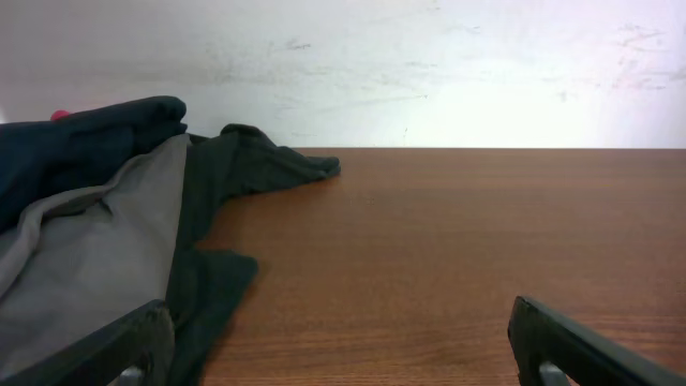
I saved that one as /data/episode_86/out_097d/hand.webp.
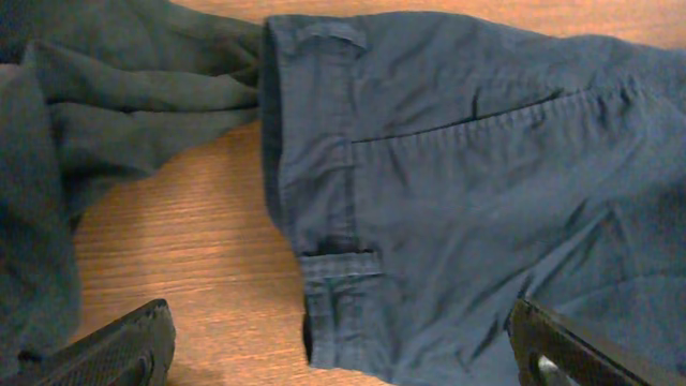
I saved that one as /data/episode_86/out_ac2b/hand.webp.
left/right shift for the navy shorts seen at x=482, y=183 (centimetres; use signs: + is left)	-8.5
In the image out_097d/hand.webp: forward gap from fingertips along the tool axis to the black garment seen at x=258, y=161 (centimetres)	35.9
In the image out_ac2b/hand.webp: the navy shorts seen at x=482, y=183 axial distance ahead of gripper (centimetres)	12.3
